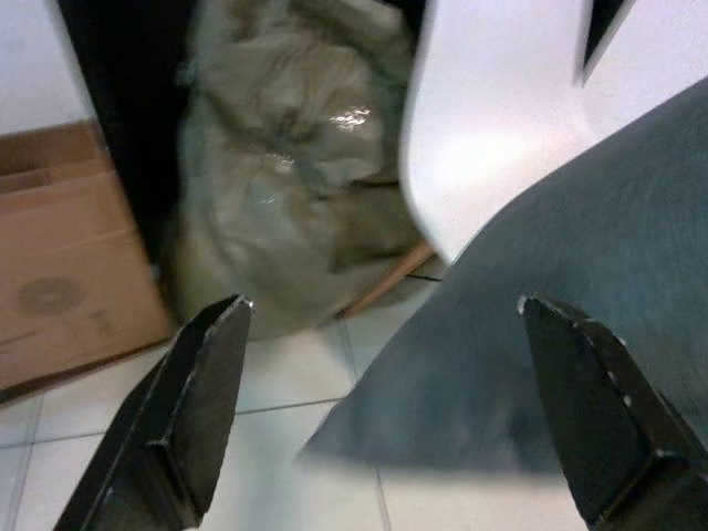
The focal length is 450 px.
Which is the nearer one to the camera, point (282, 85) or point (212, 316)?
point (212, 316)

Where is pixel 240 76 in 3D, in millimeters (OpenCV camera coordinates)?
(-145, -229, 568)

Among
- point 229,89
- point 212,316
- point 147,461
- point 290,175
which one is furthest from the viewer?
point 290,175

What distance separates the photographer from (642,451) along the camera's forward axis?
6.9 cm

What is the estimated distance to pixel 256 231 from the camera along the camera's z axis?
0.737 meters

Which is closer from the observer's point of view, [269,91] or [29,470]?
[269,91]

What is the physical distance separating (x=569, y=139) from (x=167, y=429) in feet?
2.969

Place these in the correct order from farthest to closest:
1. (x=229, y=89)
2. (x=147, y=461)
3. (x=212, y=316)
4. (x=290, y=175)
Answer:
1. (x=290, y=175)
2. (x=229, y=89)
3. (x=212, y=316)
4. (x=147, y=461)

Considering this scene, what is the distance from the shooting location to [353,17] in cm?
60.1

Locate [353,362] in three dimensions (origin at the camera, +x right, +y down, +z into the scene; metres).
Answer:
(-0.008, 0.217, 0.978)

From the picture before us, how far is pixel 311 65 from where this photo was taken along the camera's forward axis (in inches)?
25.14

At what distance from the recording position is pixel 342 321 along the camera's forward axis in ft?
3.418

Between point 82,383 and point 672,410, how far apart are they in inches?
39.82

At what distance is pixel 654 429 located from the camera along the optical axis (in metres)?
0.069

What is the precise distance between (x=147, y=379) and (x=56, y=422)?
954 millimetres

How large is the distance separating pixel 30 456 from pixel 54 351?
0.191 meters

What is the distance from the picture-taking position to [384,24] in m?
0.602

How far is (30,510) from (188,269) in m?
0.459

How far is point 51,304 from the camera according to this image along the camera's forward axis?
0.699 metres

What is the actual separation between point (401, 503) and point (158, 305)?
56.1 centimetres

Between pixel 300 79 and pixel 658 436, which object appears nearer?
pixel 658 436

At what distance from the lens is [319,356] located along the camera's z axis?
3.184 ft

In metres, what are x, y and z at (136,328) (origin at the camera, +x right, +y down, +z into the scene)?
(-0.405, 0.123, 0.837)
